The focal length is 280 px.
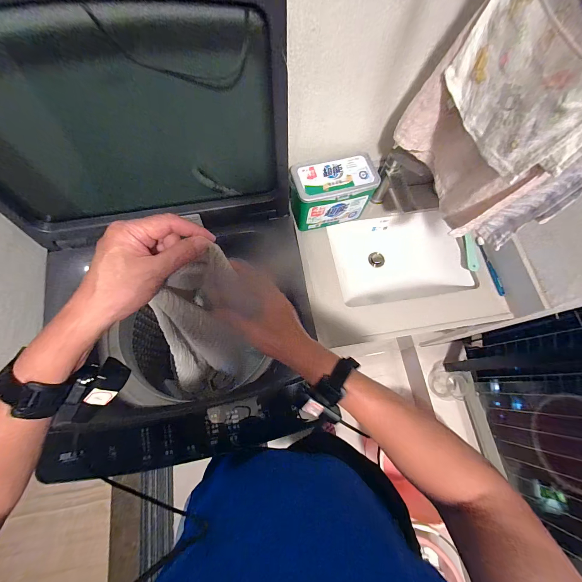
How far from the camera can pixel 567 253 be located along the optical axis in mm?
626

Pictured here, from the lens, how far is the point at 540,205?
50.2cm

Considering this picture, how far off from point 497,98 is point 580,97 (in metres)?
0.125

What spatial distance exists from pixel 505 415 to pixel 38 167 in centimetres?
181.5

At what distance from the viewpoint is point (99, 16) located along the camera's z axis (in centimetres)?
42.4

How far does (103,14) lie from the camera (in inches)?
16.66

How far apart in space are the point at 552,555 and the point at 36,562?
5.824 ft

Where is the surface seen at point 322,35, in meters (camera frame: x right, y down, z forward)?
(0.058, -0.464, 0.499)

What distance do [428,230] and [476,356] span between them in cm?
74.3

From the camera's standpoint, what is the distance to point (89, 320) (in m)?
0.254

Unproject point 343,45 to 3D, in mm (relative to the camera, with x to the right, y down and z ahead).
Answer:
(98, -465, 520)

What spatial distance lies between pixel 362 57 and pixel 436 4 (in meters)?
0.133

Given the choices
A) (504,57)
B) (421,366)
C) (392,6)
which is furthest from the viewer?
(421,366)

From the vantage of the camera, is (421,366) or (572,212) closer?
(572,212)

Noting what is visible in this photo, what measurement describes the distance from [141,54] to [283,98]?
10.99 inches

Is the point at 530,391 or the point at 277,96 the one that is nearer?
the point at 277,96

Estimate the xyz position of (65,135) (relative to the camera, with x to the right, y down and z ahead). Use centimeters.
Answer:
(-58.3, -40.3, 71.3)

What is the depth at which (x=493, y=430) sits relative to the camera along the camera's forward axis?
1.230 meters

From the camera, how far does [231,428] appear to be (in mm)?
532

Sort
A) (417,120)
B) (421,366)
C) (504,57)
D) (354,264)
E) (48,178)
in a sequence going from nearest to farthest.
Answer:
(504,57), (417,120), (48,178), (354,264), (421,366)

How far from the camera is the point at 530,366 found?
1078 mm

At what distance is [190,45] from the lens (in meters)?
0.481

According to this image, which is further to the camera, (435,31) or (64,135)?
(64,135)
